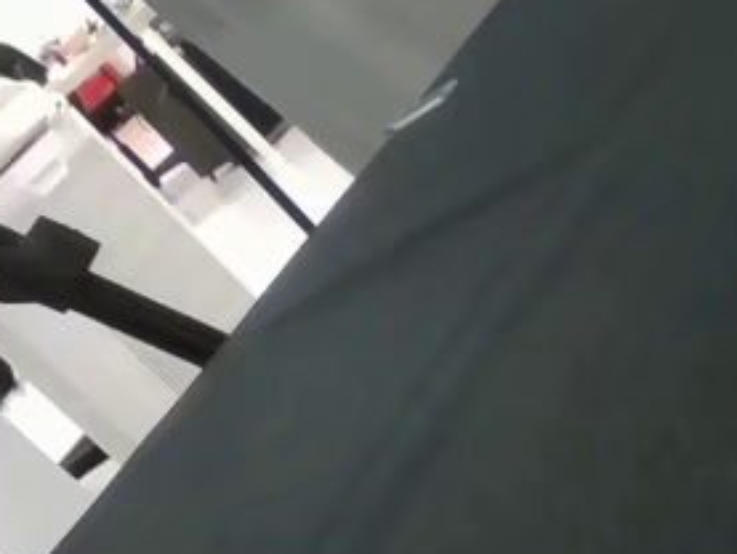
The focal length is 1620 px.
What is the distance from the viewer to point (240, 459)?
570mm

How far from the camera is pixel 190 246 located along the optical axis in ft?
9.548

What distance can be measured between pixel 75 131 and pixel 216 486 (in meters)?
2.334

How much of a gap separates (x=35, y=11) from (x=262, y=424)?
24.165 feet

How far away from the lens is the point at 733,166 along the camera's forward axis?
0.438m

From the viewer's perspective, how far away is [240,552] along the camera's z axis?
0.490 metres

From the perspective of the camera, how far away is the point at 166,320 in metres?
0.761

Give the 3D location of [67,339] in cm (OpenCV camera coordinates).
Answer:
(-51.5, 11.0, 287.6)

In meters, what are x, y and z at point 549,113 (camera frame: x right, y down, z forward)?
(0.070, -0.064, 0.631)

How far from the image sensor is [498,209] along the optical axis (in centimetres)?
57.7

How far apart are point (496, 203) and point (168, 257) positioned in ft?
7.688

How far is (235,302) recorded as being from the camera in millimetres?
2936

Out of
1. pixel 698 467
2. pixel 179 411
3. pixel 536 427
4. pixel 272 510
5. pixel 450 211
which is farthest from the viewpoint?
pixel 179 411

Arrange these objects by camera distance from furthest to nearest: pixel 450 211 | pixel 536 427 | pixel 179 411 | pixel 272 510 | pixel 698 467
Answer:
pixel 179 411 → pixel 450 211 → pixel 272 510 → pixel 536 427 → pixel 698 467

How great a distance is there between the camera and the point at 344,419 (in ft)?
1.693

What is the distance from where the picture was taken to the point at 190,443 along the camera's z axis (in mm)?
637

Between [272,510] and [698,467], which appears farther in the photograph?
[272,510]

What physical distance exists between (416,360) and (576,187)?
0.260 ft

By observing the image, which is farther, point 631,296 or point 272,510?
point 272,510

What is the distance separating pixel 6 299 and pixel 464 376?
347mm

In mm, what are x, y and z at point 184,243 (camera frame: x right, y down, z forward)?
(-319, -57, 2906)

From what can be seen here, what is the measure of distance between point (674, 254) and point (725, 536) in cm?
14.0
